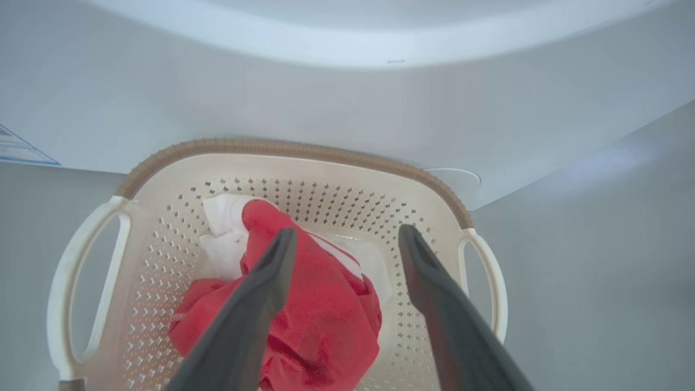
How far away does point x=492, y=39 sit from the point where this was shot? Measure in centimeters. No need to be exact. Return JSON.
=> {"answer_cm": 15}
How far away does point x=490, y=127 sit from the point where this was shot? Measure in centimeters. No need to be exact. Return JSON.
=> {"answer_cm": 23}
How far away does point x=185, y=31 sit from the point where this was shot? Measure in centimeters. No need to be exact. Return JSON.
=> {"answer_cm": 15}
